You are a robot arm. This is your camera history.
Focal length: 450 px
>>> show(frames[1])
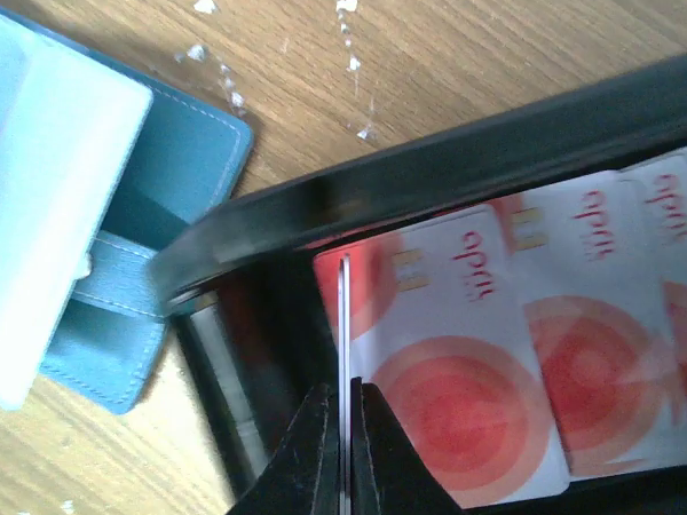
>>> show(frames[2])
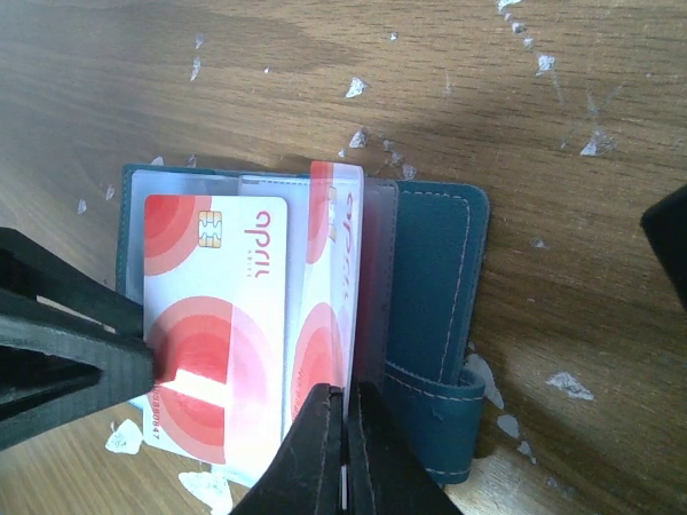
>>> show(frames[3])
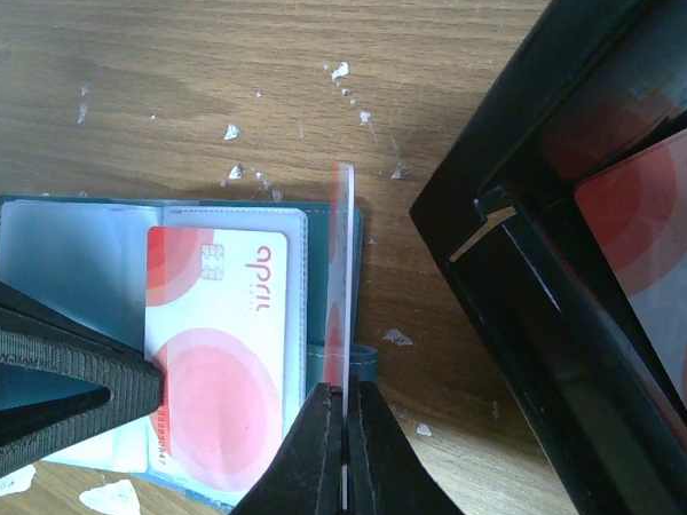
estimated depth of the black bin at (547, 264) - 7.6 centimetres
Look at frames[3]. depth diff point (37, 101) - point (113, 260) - 4.9 centimetres
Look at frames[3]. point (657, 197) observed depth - 9.9 centimetres
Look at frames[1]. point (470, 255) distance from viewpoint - 11.4 centimetres
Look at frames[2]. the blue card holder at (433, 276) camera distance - 10.7 centimetres
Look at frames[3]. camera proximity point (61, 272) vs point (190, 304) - point (190, 304)
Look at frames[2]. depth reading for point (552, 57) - 9.4 centimetres
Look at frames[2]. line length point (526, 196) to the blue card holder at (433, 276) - 2.7 centimetres
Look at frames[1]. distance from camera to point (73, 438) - 15.7 centimetres
